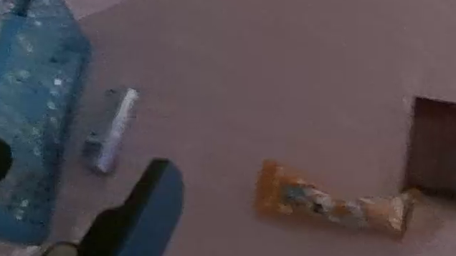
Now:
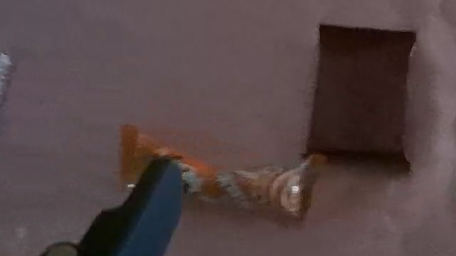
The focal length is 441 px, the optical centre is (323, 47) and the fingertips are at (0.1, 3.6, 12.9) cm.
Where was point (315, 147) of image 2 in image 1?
[412, 184]
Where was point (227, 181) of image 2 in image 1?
[352, 205]
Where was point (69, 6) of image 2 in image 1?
[196, 57]
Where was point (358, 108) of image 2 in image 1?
[440, 157]
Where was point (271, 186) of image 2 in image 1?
[383, 210]
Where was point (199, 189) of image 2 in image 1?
[330, 210]
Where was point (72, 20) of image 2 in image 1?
[200, 69]
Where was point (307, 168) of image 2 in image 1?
[408, 199]
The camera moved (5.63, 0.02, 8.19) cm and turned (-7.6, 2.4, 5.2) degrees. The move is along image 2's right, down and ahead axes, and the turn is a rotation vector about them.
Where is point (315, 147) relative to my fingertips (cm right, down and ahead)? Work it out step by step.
In image 1: (412, 184)
Lens distortion: small
Without the rotation = (412, 184) rotated by (7.6, -2.4, -5.2) degrees = (400, 114)
Disparity in x = 400 − 315 = 85 px
Pixels from centre = 400 − 323 = 77 px
Depth = (focal length × move right − pixels from centre × move ahead) / disparity = (441 × 5.63 − 77 × 8.19) / 85 = (2482.83 − 630.63) / 85 = 1852.2 / 85 = 21.8 cm
Right of the camera ≈ -0.4 cm
Down from the camera ≈ 5.1 cm
From the fingertips = (right, down, depth) − fingertips = (-0.4, 5.1, 21.8) − (0.1, 3.6, 12.9) = (-0.5, 1.5, 8.9) cm
Would closing now pinch that exact spot? no
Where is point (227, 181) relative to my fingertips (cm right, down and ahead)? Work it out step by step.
In image 1: (352, 205)
Lens distortion: small
Without the rotation = (352, 205) rotated by (7.6, -2.4, -5.2) degrees = (344, 139)
Disparity in x = 344 − 227 = 117 px
Pixels from centre = 344 − 323 = 21 px
Depth = (focal length × move right − pixels from centre × move ahead) / disparity = (441 × 5.63 − 21 × 8.19) / 117 = (2482.83 − 171.99) / 117 = 2310.84 / 117 = 19.8 cm
Right of the camera ≈ -4.5 cm
Down from the camera ≈ 6.3 cm
From the fingertips = (right, down, depth) − fingertips = (-4.5, 6.3, 19.8) − (0.1, 3.6, 12.9) = (-4.6, 2.7, 6.9) cm
Would closing now pinch that exact spot? no
